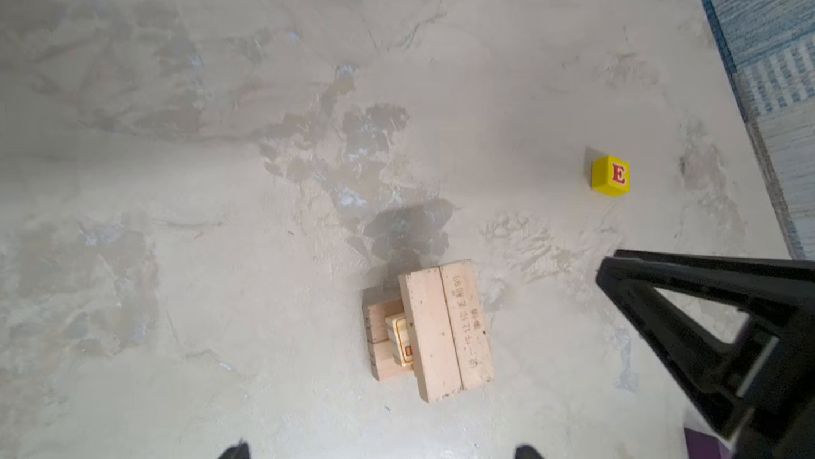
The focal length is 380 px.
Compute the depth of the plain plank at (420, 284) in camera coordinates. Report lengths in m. 0.245
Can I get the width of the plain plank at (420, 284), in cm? 2.7
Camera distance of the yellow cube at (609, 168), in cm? 37.2
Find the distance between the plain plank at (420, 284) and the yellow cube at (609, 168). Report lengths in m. 0.249
